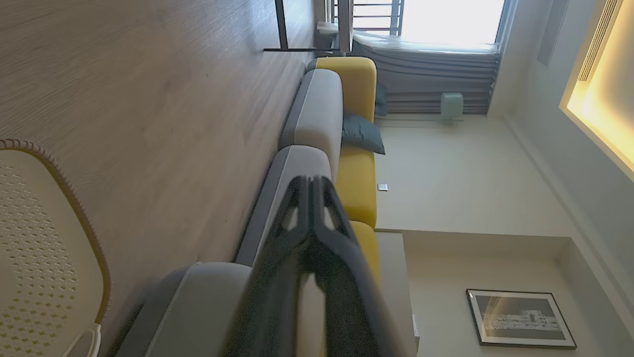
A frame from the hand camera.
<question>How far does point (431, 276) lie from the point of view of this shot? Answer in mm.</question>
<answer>Around 2481 mm.</answer>
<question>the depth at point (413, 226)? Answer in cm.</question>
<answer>It's about 254.3 cm away.</answer>
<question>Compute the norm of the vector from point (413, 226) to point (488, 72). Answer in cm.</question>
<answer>It comes to 197.2 cm.</answer>
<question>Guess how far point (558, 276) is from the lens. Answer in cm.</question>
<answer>Its depth is about 245.0 cm.</answer>
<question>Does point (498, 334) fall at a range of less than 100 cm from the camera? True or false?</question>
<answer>False.</answer>
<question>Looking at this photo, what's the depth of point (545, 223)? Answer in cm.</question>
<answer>It's 249.9 cm away.</answer>
